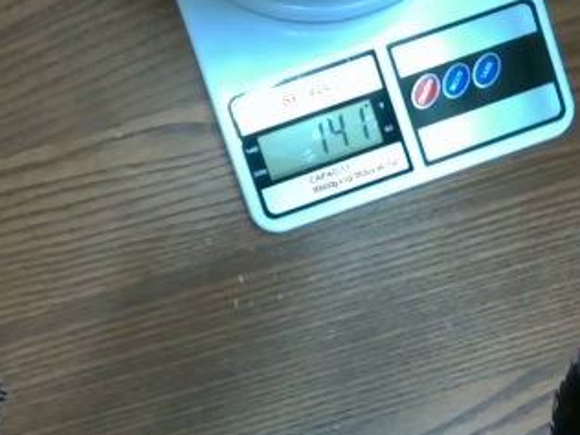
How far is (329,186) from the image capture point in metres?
0.26

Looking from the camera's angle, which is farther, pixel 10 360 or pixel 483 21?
pixel 10 360

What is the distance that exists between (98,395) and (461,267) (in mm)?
177

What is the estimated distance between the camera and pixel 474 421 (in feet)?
0.92

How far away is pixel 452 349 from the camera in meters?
0.28

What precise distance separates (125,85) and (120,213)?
6.0 cm

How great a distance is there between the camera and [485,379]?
279 millimetres

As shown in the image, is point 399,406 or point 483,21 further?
point 399,406

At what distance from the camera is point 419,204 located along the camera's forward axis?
27.8cm

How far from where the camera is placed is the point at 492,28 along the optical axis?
0.840ft

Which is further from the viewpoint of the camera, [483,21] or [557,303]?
[557,303]

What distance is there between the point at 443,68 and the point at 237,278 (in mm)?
131

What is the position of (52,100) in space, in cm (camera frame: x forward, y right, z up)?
(27.5, -11.2, 5.5)

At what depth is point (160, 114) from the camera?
276 millimetres

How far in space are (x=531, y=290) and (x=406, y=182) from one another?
0.08m

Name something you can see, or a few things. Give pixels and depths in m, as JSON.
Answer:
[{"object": "scale", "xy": [430, 122], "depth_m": 0.260}]

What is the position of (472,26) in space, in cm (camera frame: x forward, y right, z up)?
(25.6, 8.0, 8.4)

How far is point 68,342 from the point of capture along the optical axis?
276mm
